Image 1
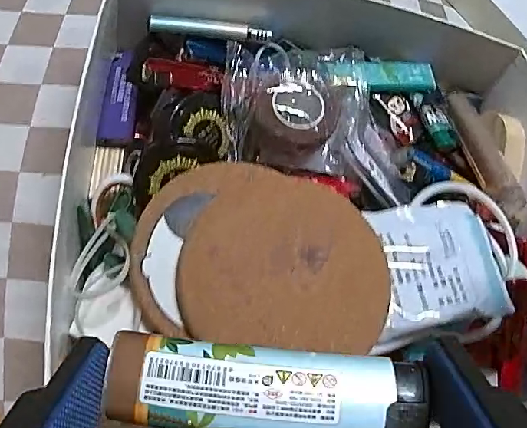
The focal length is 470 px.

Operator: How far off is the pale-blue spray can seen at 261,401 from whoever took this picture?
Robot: 102 mm
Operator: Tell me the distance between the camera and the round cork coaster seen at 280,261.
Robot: 208 mm
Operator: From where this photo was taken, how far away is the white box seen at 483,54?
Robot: 328 mm
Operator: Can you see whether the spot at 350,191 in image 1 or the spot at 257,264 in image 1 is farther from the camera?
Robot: the spot at 350,191 in image 1
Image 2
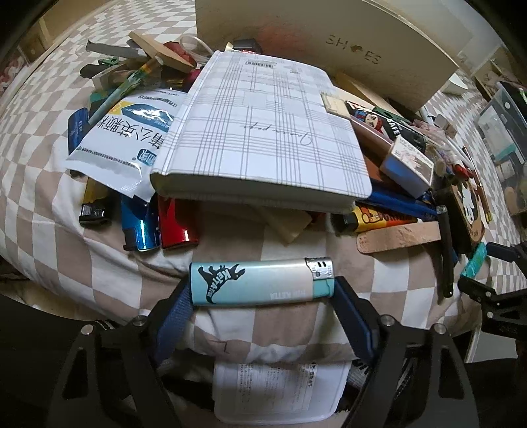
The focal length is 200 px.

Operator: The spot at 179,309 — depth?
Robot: 88 mm
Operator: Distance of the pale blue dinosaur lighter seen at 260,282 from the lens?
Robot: 100 mm
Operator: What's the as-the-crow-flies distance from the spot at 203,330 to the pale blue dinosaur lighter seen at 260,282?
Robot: 45 mm
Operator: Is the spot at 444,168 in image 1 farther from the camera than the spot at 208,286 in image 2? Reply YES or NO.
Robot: YES
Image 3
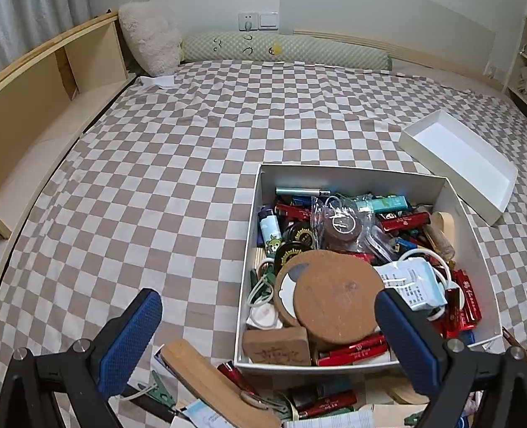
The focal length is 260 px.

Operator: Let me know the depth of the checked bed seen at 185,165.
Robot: 515 mm
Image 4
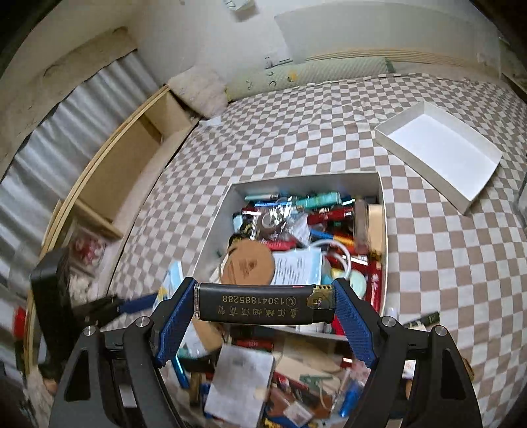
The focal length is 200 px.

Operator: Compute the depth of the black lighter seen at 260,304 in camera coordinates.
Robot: 97 mm
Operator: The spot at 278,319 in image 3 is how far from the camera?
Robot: 252 mm
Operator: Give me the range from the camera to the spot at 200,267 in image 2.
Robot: 100 mm
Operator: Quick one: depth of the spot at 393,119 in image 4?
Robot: 437 mm
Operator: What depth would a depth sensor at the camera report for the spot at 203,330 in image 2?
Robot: 102 mm
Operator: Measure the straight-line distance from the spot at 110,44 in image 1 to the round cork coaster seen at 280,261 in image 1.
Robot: 179 mm
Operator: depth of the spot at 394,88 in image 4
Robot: 571 mm
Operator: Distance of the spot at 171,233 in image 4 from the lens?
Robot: 595 mm
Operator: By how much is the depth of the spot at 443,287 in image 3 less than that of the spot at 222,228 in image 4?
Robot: 160 mm
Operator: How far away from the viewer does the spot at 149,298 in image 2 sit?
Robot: 104 mm
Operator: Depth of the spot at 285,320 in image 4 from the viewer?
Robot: 97 mm
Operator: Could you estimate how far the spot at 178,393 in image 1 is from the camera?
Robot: 103 mm
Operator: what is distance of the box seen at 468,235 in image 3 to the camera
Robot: 277 mm
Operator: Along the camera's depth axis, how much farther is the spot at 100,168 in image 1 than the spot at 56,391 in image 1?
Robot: 178 mm
